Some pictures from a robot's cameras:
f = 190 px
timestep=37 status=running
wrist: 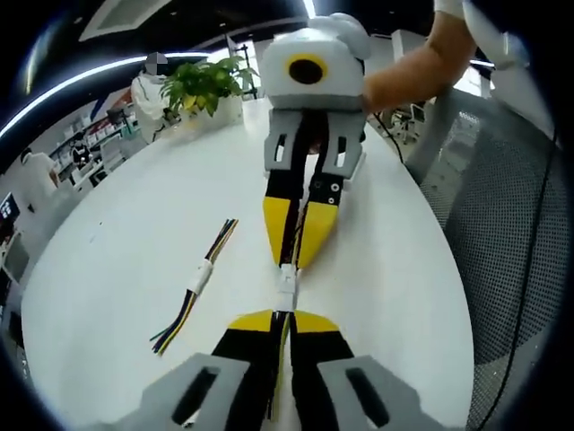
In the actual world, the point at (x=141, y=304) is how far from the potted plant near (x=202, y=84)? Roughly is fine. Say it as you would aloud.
Twenty-seven inches.
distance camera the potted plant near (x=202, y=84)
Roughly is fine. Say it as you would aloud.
Nineteen inches.
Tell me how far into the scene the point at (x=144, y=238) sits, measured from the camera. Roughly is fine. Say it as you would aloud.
Nine inches.
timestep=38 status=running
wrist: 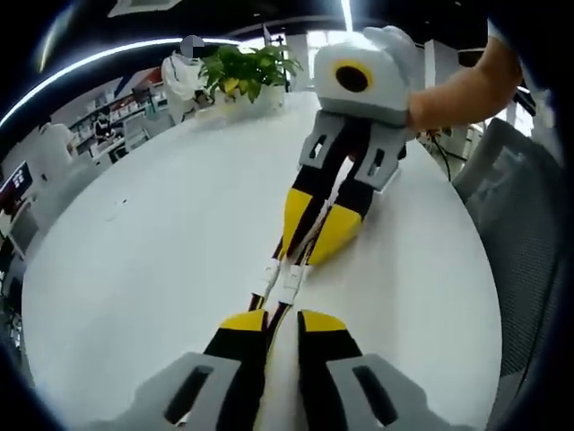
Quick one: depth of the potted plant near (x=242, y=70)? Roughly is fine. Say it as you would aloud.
Eighteen inches.
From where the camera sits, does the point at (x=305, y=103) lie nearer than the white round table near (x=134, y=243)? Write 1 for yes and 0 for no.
0
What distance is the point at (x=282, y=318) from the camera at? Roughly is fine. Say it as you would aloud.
Five inches.
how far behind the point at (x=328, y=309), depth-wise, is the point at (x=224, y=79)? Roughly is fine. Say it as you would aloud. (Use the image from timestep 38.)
Fourteen inches.
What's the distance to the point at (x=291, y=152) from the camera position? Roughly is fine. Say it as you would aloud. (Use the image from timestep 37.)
Six inches.
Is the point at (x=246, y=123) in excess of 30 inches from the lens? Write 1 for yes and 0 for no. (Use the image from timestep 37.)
0
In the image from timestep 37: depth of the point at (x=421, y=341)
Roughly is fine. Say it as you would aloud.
Four inches.
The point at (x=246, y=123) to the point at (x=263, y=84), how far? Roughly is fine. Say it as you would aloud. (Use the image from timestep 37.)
Twenty-three inches.
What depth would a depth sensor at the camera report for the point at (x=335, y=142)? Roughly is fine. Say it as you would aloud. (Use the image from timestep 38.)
Six inches.
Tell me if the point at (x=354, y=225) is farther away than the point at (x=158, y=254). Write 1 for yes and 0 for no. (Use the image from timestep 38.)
0
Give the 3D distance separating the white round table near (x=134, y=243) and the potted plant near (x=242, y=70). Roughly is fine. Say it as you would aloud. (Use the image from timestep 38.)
Twenty-four inches.
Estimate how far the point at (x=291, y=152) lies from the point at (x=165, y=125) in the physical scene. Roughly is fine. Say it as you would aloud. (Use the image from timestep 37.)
Fifty-eight inches.
